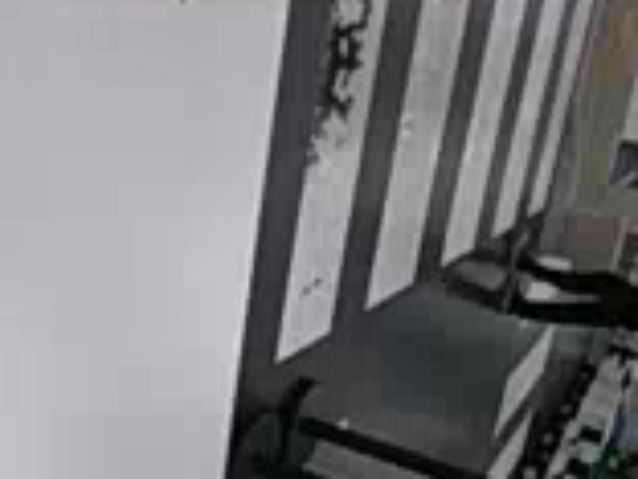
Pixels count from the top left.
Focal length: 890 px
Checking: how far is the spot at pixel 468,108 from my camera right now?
396cm

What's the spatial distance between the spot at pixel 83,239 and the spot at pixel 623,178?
928cm

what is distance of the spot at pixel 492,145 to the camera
454cm

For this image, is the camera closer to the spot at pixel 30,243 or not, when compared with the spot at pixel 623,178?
yes

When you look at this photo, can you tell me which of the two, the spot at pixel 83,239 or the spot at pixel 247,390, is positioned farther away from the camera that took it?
the spot at pixel 247,390

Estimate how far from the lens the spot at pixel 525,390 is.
808cm

